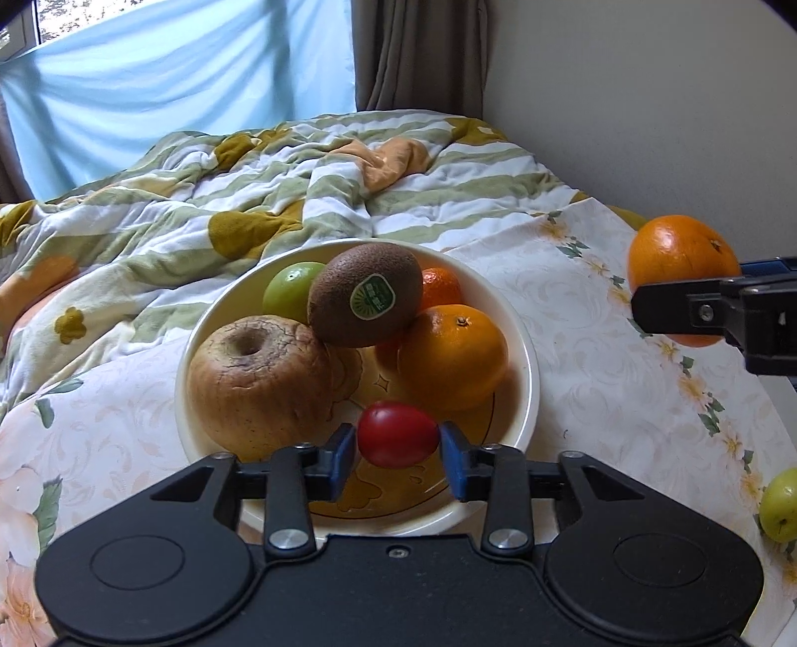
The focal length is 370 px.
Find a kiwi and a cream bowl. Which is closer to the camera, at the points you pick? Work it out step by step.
Kiwi: at (366, 292), depth ≈ 15.5 cm
Cream bowl: at (528, 378), depth ≈ 18.3 cm
Compare the depths: 15.5 < 18.3
Answer: kiwi
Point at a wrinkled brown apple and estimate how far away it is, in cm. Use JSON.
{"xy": [259, 378], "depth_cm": 14.0}
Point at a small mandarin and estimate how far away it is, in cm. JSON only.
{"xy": [441, 289], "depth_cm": 21.4}
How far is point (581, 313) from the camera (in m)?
0.258
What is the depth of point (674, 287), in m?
0.097
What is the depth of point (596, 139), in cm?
73.7
